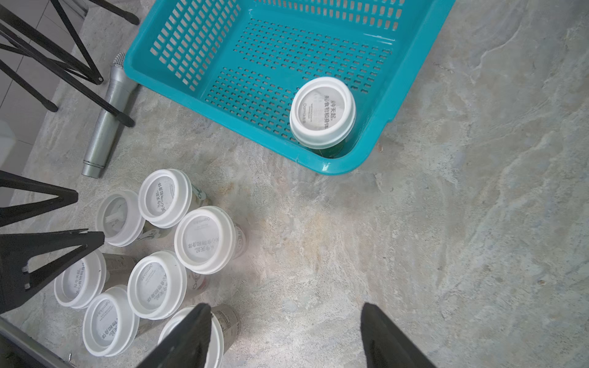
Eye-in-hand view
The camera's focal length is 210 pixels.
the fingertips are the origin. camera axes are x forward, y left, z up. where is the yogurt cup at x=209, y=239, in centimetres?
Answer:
(14.1, 8.8, 0.1)
